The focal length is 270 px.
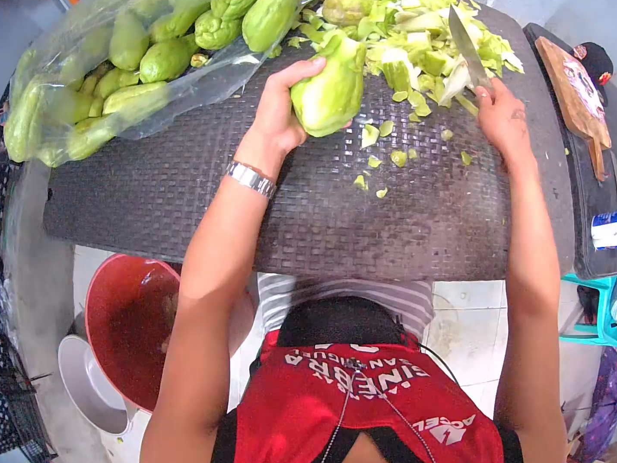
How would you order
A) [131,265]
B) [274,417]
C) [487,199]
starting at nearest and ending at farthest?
[274,417]
[487,199]
[131,265]

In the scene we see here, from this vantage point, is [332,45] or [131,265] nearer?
[332,45]

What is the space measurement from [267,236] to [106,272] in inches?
18.73

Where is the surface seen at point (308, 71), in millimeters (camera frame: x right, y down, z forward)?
(-3, -178, 262)

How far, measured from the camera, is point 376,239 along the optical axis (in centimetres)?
36.7

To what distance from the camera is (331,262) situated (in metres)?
0.367

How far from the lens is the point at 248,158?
0.999ft

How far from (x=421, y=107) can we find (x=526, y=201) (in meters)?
0.232

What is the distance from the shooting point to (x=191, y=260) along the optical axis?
0.307 meters

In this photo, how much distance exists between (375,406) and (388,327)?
27.7 cm

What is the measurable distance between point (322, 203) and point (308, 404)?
26.1 cm

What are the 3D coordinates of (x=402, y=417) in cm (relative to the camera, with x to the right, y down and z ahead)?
(8.2, 17.1, 18.9)

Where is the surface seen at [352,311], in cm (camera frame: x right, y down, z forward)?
(8.4, 15.6, 50.2)

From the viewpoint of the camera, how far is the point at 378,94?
1.284 ft

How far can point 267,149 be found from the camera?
305mm

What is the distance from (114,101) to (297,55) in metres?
0.338

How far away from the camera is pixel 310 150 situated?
1.257 ft

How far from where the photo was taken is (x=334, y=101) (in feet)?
0.880

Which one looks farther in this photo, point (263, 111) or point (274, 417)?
point (263, 111)

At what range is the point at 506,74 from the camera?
0.379 m

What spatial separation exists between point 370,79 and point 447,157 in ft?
0.609

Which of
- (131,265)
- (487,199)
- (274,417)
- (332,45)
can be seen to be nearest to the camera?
(274,417)
